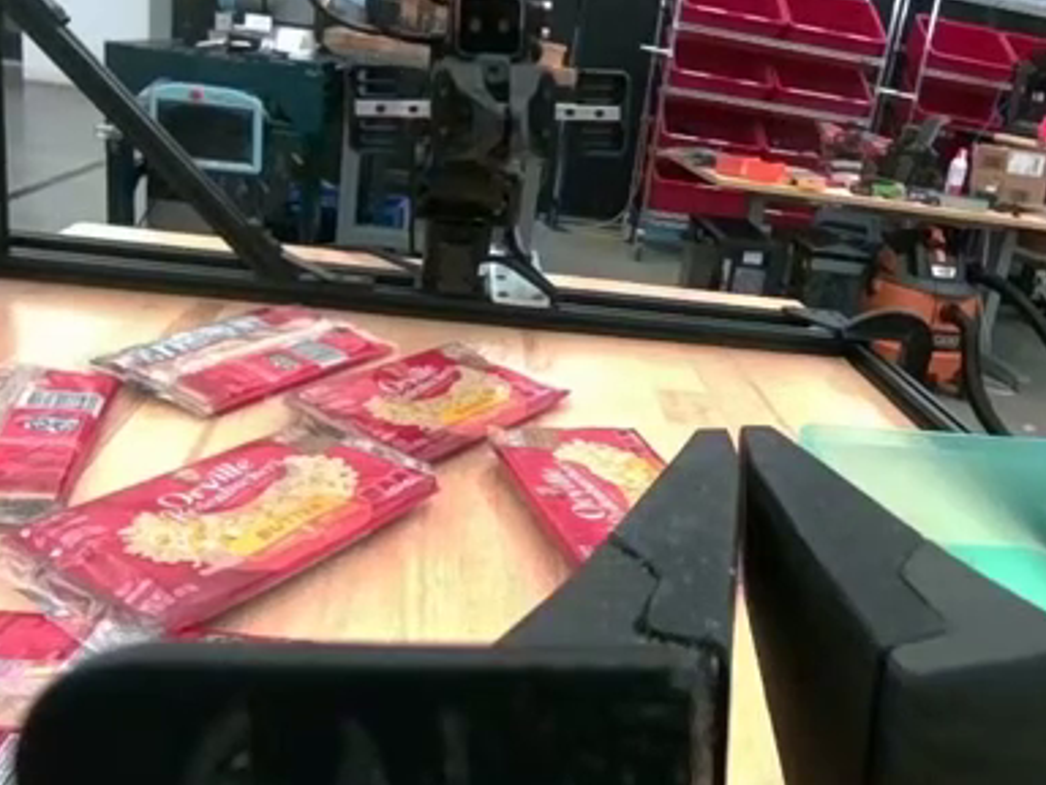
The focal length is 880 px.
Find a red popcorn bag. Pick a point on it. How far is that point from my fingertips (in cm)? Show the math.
Where the fingertips would meet: at (729, 462), depth ≈ 10.9 cm
Red popcorn bag: at (145, 560), depth ≈ 35.5 cm
Forward = object depth − fingertip depth = 35.5 − 10.9 = 24.6 cm
Right of the fingertips ≈ -21.4 cm
Down from the fingertips ≈ 8.2 cm
Distance = √(forward² + right² + down²) = √(24.6² + (-21.4)² + 8.2²) = 33.6 cm
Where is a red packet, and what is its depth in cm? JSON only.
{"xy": [431, 399], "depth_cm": 56.1}
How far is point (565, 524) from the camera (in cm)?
43.6
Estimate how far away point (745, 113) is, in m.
4.377
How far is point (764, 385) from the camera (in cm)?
71.5
